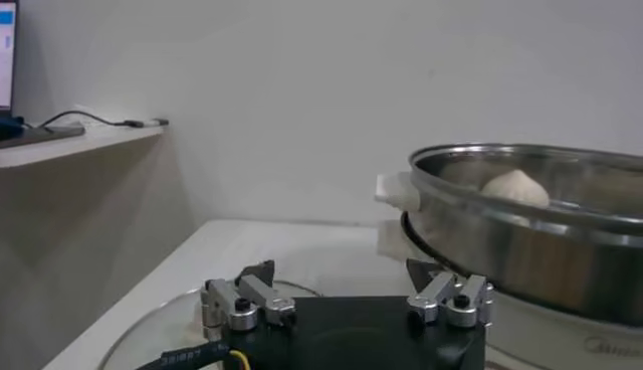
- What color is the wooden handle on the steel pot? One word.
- White, but it doesn't look wooden.
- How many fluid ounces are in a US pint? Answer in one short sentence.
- There are 16 US fluid ounces in a US pint.
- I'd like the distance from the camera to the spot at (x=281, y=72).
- It's roughly 26.0 in from the lens.
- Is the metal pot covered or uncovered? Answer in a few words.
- Uncovered, with no lid on.
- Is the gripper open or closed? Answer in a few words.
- It is open.
